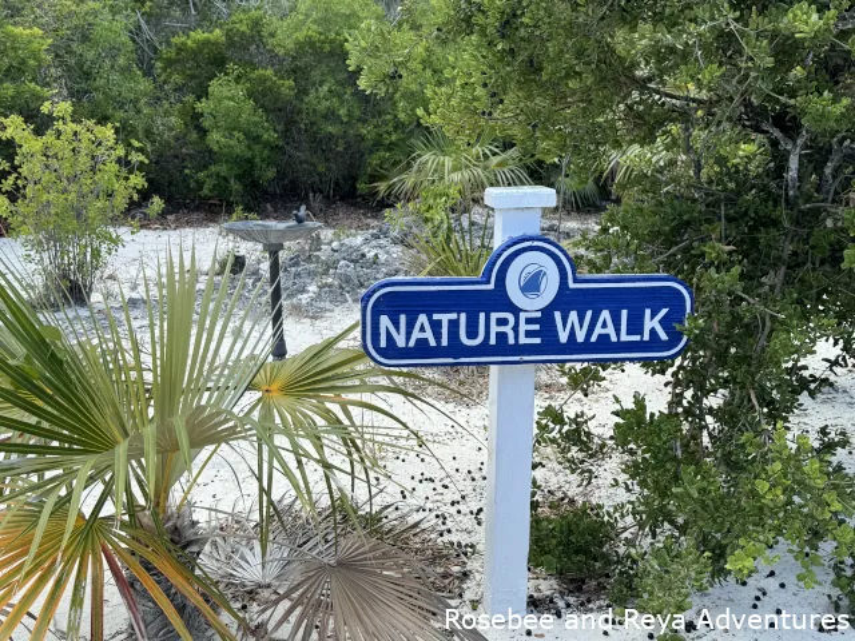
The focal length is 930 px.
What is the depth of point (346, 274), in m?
7.789
